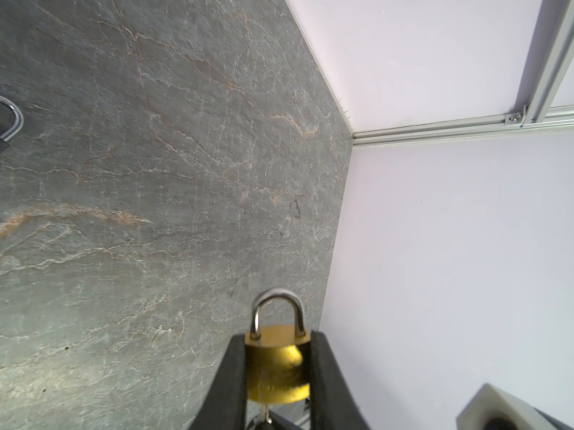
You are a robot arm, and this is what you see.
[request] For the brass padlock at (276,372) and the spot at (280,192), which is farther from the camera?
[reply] The spot at (280,192)
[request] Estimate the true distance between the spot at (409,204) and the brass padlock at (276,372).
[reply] About 676 mm
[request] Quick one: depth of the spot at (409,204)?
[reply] About 665 mm
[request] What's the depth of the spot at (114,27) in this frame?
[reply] About 206 mm
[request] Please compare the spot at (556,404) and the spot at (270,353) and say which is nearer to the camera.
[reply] The spot at (270,353)
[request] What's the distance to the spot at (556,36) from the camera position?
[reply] About 399 mm
